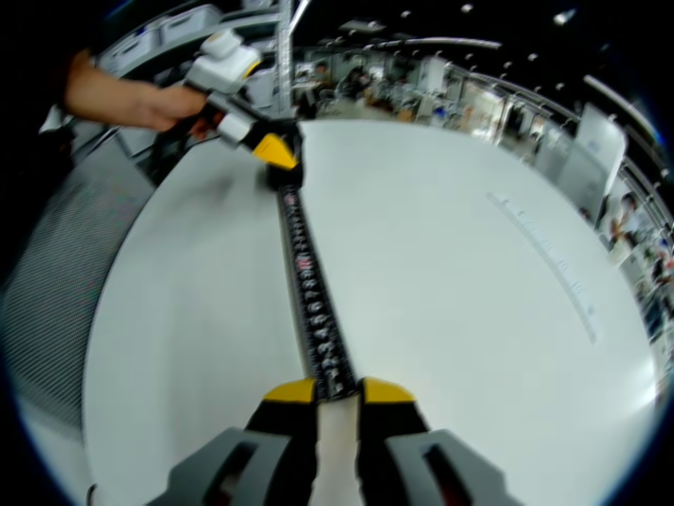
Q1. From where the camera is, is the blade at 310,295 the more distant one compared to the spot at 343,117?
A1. No

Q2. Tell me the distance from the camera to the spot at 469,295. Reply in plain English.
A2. The spot at 469,295 is at a depth of 174 mm.

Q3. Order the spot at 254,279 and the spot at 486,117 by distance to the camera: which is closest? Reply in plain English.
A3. Between the spot at 254,279 and the spot at 486,117, the one more in the foreground is the spot at 254,279.

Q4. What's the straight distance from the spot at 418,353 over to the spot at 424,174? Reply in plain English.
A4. The spot at 418,353 and the spot at 424,174 are 289 mm apart.

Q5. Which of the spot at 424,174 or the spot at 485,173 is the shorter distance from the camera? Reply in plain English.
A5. Looking at the spot at 424,174 and the spot at 485,173, what sits nearer the lens is the spot at 424,174.

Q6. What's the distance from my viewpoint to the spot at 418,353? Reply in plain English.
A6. The z-distance from the camera to the spot at 418,353 is 141 mm.

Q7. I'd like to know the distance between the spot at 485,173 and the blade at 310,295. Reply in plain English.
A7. The estimated distance from the blade at 310,295 to the spot at 485,173 is 464 mm.

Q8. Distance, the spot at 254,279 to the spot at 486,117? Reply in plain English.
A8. Going straight from the spot at 254,279 to the spot at 486,117 covers 5810 mm.

